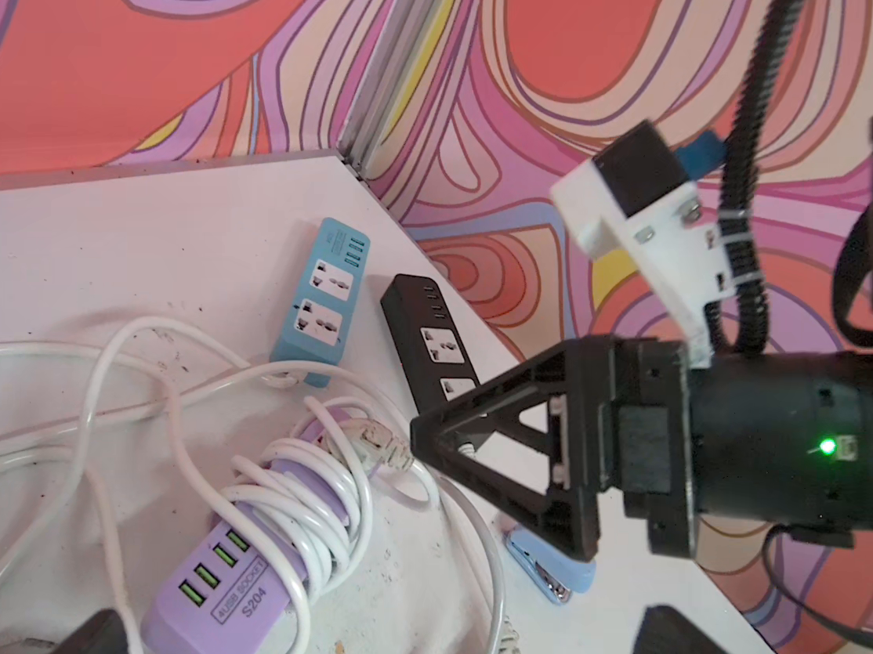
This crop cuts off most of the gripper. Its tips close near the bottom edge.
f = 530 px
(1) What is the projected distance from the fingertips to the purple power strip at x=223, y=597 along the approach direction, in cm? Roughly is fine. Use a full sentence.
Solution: The along-axis distance from the fingertips to the purple power strip at x=223, y=597 works out to 10 cm.
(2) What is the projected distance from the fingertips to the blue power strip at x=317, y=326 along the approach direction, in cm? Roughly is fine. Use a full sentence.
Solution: The along-axis distance from the fingertips to the blue power strip at x=317, y=326 works out to 31 cm.
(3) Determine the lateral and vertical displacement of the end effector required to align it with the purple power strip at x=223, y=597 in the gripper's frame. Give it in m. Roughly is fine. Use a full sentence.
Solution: To center the purple power strip at x=223, y=597 on the tool axis, the gripper moves 0.07 m left and 0.11 m down.
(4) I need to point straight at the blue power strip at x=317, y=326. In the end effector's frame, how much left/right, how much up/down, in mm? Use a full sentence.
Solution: In gripper coordinates, pointing the fingers straight at the blue power strip at x=317, y=326 calls for a shift of 49 mm left and 88 mm down.
